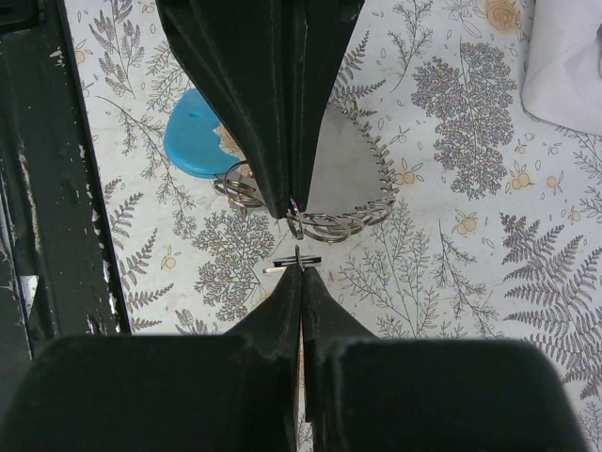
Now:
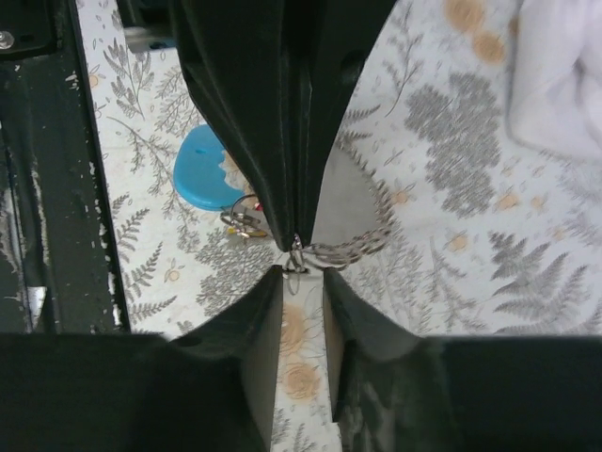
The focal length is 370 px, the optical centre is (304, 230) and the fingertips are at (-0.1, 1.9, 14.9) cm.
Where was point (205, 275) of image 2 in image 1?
[203, 262]
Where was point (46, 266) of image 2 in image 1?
[38, 253]
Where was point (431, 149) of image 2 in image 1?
[440, 125]
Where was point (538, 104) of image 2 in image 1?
[556, 75]
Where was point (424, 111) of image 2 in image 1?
[433, 85]
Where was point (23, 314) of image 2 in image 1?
[17, 303]
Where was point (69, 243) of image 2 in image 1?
[60, 229]
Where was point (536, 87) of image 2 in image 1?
[555, 56]
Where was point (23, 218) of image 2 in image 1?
[11, 204]
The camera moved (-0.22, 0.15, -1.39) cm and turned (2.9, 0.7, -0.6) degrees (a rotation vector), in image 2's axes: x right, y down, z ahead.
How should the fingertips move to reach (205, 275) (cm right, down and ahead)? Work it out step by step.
Same point in image 1: (203, 262)
Lens distortion: small
Without the rotation = (203, 262) rotated by (-2.9, -0.7, 0.6) degrees = (197, 280)
Shift in x = 197 - 205 = -8 px, too small to triangulate
Depth by eye ≈ 28.3 cm
Right of the camera = (x - centre x) × depth / focal length = (205 - 304) × 28.3 / 370 = -7.6 cm
Down from the camera = (y - centre y) × depth / focal length = (275 - 230) × 28.3 / 370 = 3.4 cm
Offset = (right, down, depth) - fingertips = (-7.6, 3.4, 28.3) - (-0.1, 1.9, 14.9) = (-7.5, 1.5, 13.4) cm
Between the fingers? no
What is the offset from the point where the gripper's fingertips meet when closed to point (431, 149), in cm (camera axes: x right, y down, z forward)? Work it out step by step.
Same point in image 1: (440, 125)
Lens distortion: small
Without the rotation = (440, 125) rotated by (-2.9, -0.7, 0.6) degrees = (434, 147)
Shift in x = 434 - 431 = 3 px, too small to triangulate
Depth by eye ≈ 31.2 cm
Right of the camera = (x - centre x) × depth / focal length = (431 - 304) × 31.2 / 370 = 10.7 cm
Down from the camera = (y - centre y) × depth / focal length = (149 - 230) × 31.2 / 370 = -6.8 cm
Offset = (right, down, depth) - fingertips = (10.7, -6.8, 31.2) - (-0.1, 1.9, 14.9) = (10.8, -8.7, 16.3) cm
Between the fingers? no
